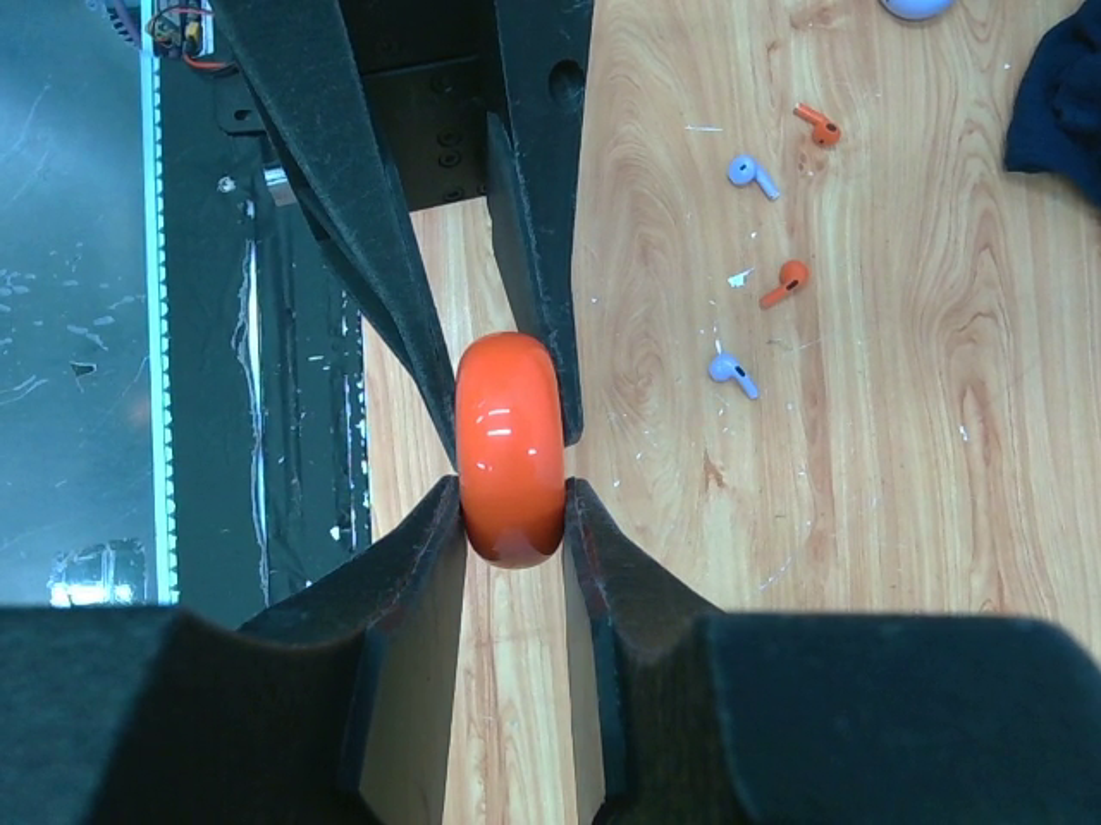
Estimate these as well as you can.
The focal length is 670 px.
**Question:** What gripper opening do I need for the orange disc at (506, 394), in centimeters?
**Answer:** About 2.0 centimeters.

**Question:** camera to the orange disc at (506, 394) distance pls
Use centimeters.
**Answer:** Somewhere near 12.4 centimeters.

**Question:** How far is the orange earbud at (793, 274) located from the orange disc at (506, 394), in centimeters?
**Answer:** They're about 31.4 centimeters apart.

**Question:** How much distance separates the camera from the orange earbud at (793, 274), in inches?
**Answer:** 15.3 inches, roughly.

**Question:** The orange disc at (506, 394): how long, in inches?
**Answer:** 1.8 inches or so.

